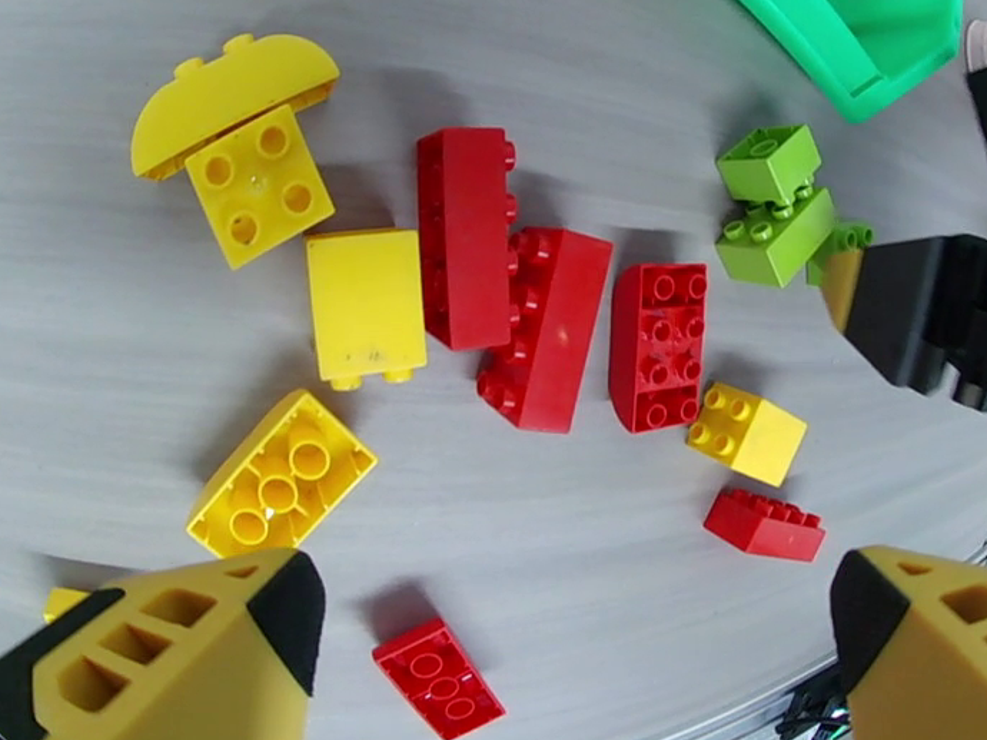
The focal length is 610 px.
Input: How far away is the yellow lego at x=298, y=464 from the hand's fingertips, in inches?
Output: 4.4 inches.
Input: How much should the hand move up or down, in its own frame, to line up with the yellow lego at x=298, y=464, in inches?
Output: 1.3 inches down.
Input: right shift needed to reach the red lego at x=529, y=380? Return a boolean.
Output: False
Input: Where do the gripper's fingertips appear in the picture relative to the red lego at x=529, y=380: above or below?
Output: Below.
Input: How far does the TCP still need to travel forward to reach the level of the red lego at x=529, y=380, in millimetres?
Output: 98 millimetres.
